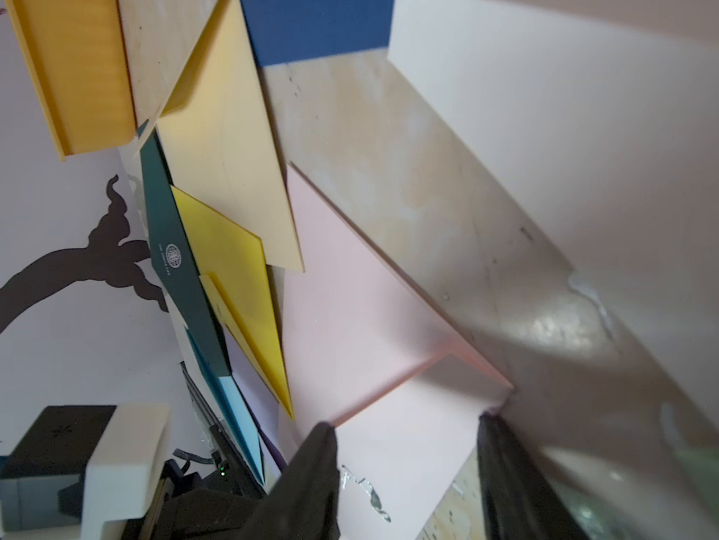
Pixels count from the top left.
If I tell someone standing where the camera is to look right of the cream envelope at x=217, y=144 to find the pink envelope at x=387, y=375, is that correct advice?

yes

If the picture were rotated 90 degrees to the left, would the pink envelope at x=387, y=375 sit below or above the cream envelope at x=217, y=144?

above

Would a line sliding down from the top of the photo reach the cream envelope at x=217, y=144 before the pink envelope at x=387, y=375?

yes

